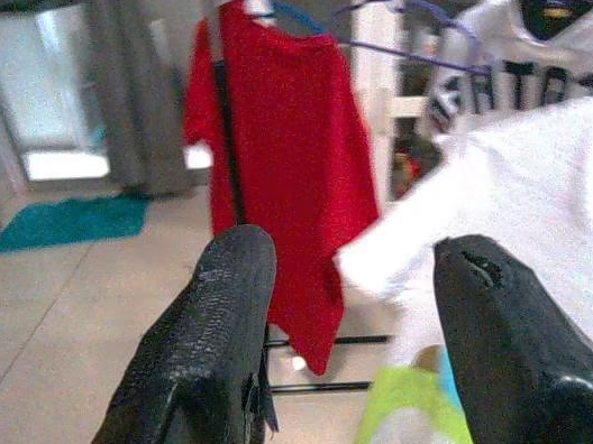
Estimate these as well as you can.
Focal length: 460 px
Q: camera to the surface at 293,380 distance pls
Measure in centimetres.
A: Approx. 102.2 centimetres
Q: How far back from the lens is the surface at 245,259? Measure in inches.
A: Approx. 3.2 inches
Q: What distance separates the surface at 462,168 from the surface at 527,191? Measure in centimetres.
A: Approx. 6.1 centimetres
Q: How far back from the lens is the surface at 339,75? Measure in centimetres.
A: Approx. 60.1 centimetres
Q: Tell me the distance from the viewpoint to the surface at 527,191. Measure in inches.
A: Approx. 12.0 inches
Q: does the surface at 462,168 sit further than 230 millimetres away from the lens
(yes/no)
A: Yes
